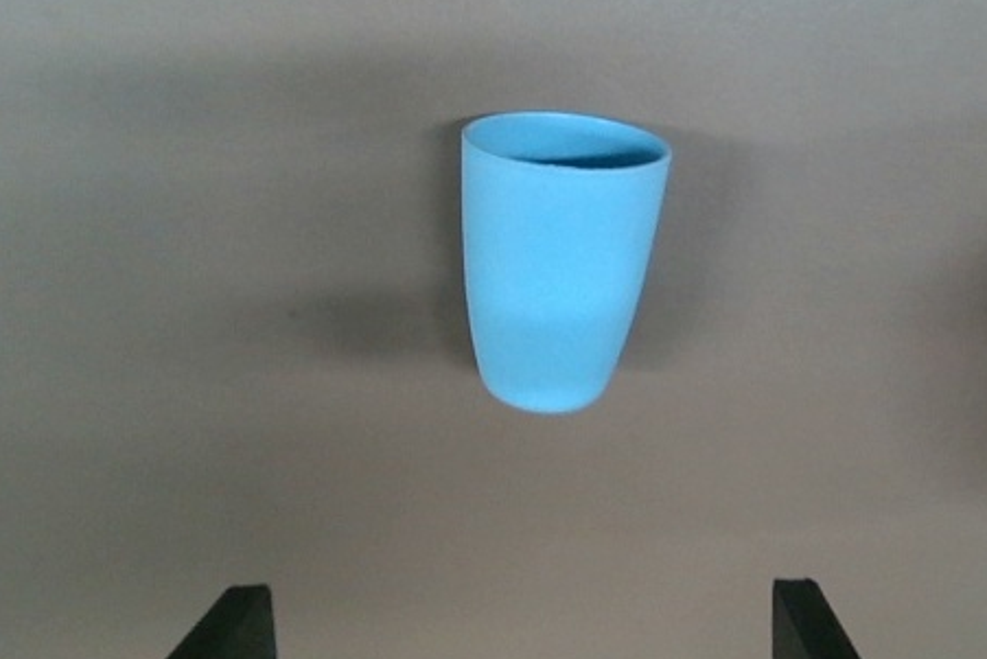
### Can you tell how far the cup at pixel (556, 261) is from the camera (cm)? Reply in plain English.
Its depth is about 29.7cm.

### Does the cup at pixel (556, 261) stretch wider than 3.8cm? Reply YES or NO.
YES

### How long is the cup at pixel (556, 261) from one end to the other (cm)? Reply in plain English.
It comes to about 11.9cm.

